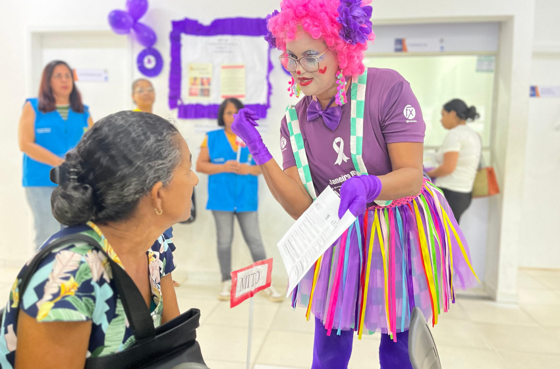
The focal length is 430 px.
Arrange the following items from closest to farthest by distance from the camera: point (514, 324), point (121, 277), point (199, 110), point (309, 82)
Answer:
point (121, 277), point (309, 82), point (514, 324), point (199, 110)

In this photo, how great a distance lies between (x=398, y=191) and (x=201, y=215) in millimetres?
2750

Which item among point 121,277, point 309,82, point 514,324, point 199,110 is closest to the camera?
point 121,277

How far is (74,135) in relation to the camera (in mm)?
3164

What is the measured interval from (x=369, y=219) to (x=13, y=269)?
3874mm

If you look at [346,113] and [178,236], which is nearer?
[346,113]

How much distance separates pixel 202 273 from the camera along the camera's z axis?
3.82 m

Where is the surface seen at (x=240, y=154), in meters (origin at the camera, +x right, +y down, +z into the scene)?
(-0.31, -0.24, 3.47)

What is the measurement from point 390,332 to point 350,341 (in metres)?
0.16

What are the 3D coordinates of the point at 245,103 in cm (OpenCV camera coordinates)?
(-29, -69, 366)

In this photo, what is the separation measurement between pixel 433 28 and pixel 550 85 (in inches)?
55.7

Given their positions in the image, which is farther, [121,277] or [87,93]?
[87,93]

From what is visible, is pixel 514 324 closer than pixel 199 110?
Yes

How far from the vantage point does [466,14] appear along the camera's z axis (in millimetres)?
3240

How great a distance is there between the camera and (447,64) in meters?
3.64

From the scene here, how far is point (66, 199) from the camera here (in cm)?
86

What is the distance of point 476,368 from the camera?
2410 mm

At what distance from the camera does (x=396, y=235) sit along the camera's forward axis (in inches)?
54.4

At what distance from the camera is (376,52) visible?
12.0ft

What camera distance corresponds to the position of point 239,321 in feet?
9.75

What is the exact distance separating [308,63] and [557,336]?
2.66 m

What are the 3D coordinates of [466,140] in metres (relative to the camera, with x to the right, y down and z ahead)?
(1.40, -0.33, 3.27)

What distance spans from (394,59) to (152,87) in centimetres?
204
